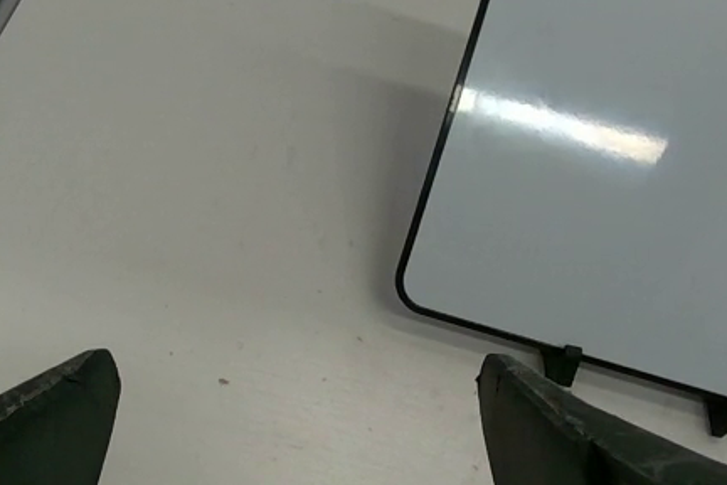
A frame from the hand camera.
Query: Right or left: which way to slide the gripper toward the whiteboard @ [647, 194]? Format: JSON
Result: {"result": "right"}
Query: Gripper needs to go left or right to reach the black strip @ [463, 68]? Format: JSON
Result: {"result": "right"}
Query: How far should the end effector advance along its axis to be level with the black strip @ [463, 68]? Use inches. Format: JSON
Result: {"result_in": 13.0}
